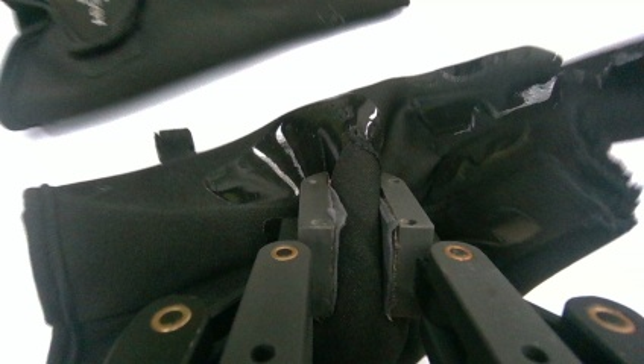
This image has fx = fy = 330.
Of the black cloth seen at x=357, y=199 and pixel x=131, y=68, the camera is closer to the black cloth seen at x=357, y=199.
Of pixel x=372, y=238 and pixel x=201, y=90, the camera is closer to pixel x=372, y=238.
Of pixel x=151, y=123 and pixel x=396, y=109, the camera is closer to pixel x=396, y=109.
Of pixel x=401, y=158 and pixel x=380, y=331, the camera is closer to pixel x=380, y=331.
A string stretched from pixel x=380, y=331 to pixel x=401, y=158 would measure 6 cm.
